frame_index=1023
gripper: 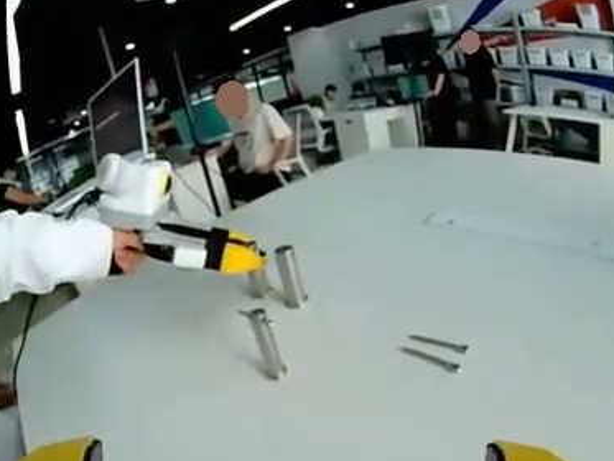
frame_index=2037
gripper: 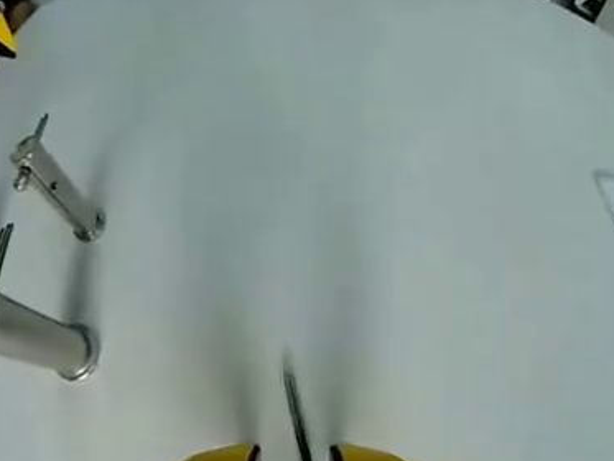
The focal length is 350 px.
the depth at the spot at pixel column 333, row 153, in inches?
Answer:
7.0 inches.
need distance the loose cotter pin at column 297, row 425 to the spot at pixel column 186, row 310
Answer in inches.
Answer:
2.5 inches.
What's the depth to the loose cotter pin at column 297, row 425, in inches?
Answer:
4.5 inches.
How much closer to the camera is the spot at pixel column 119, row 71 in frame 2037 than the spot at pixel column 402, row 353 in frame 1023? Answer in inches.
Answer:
1.9 inches.
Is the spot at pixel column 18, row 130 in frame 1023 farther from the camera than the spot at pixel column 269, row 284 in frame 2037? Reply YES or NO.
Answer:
YES.
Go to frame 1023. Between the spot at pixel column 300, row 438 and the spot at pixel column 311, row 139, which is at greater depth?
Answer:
The spot at pixel column 311, row 139.
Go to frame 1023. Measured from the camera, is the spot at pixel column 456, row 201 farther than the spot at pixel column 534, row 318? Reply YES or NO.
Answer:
YES.
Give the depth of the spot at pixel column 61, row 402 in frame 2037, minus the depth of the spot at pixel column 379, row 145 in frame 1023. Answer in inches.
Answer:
-134.8 inches.
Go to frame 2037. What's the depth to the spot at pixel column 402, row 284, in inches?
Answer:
5.7 inches.
